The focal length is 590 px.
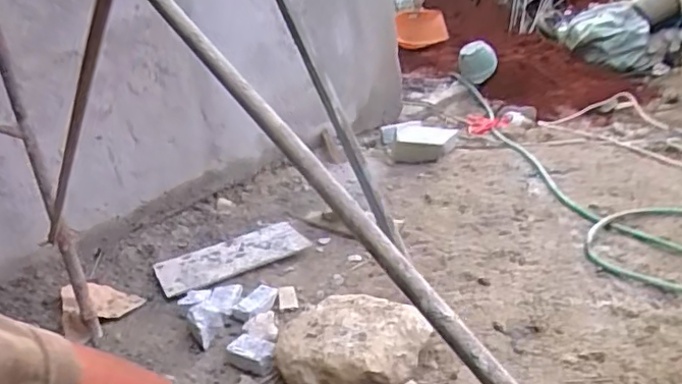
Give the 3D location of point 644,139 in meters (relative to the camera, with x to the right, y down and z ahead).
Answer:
(1.200, -0.209, 2.389)

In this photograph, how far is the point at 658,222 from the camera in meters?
1.717

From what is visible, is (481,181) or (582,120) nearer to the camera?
(481,181)

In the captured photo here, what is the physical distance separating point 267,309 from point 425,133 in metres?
1.120

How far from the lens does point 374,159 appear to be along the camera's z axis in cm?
251.1

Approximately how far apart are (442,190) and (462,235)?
0.331 meters

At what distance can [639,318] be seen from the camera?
1.377 metres

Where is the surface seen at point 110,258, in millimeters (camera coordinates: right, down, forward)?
(-815, 234, 2050)

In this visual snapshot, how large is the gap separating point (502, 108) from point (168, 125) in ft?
4.972

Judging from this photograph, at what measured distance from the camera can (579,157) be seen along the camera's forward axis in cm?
229.9

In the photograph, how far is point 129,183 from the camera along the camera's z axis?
216.6cm

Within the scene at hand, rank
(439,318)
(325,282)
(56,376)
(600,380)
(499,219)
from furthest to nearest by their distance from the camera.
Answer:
(499,219) > (325,282) > (600,380) > (439,318) > (56,376)

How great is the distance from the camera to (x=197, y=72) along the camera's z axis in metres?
2.086

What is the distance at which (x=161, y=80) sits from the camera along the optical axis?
2101mm

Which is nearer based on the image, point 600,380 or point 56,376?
point 56,376

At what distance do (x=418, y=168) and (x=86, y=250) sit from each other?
4.165ft

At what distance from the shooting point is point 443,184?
2.192 metres

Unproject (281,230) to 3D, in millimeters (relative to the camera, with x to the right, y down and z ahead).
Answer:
(-205, 133, 2011)

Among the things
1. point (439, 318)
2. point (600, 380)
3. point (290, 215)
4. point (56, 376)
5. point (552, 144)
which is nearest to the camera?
point (56, 376)

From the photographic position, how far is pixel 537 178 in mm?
2130

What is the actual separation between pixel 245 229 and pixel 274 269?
0.307 m

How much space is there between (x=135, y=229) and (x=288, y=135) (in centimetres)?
173.0
